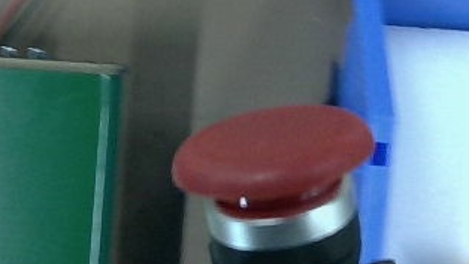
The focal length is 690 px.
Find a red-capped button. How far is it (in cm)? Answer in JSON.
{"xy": [277, 160], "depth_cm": 13.7}
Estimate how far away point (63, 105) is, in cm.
35.8
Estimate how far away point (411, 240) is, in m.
0.410
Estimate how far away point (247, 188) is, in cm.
13.5
